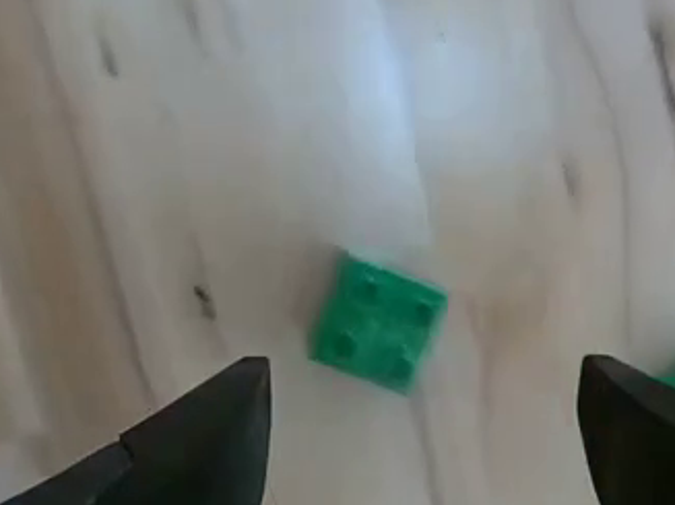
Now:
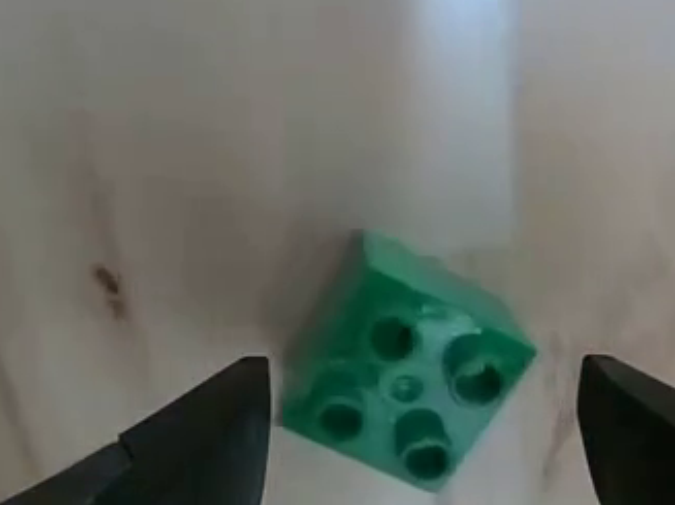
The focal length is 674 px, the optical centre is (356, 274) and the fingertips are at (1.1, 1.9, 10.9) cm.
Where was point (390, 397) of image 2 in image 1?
[367, 327]
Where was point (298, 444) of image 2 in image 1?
[317, 368]
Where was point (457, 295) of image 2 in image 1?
[403, 274]
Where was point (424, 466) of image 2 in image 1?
[396, 373]
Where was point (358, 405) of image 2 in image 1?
[352, 336]
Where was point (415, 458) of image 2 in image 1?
[391, 367]
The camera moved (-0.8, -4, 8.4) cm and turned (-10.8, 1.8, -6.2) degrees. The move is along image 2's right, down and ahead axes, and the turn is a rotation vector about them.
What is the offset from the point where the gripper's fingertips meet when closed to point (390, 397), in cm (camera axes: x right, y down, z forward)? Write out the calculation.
In image 1: (367, 327)
Lens distortion: small
Without the rotation = (367, 327) rotated by (10.8, -1.8, 6.2) degrees = (347, 200)
Parallax in y = 200 - 397 = -197 px
Pixels from centre = 200 - 274 = -74 px
Depth = (focal length * move down - pixels from centre * move ahead) / parallax = (674 * (-4) - (-74) * 8.4) / (-197) = (-2696 - (-621.6)) / (-197) = -2074.4 / (-197) = 10.5 cm
Right of the camera = (x - centre x) * depth / focal length = (390 - 356) * 10.5 / 674 = 0.5 cm
Down from the camera = (y - centre y) * depth / focal length = (397 - 274) * 10.5 / 674 = 1.9 cm
Offset = (right, down, depth) - fingertips = (0.5, 1.9, 10.5) - (1.1, 1.9, 10.9) = (-0.6, 0.0, -0.4) cm
Between the fingers? yes
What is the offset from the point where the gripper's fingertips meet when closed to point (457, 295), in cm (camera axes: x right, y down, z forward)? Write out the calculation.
In image 1: (403, 274)
Lens distortion: small
Without the rotation = (403, 274) rotated by (10.8, -1.8, 6.2) degrees = (389, 150)
Parallax in y = 150 - 295 = -145 px
Pixels from centre = 150 - 274 = -124 px
Depth = (focal length * move down - pixels from centre * move ahead) / parallax = (674 * (-4) - (-124) * 8.4) / (-145) = (-2696 - (-1041.6)) / (-145) = -1654.4 / (-145) = 11.4 cm
Right of the camera = (x - centre x) * depth / focal length = (457 - 356) * 11.4 / 674 = 1.7 cm
Down from the camera = (y - centre y) * depth / focal length = (295 - 274) * 11.4 / 674 = 0.4 cm
Offset = (right, down, depth) - fingertips = (1.7, 0.4, 11.4) - (1.1, 1.9, 10.9) = (0.6, -1.5, 0.5) cm
Between the fingers? maybe
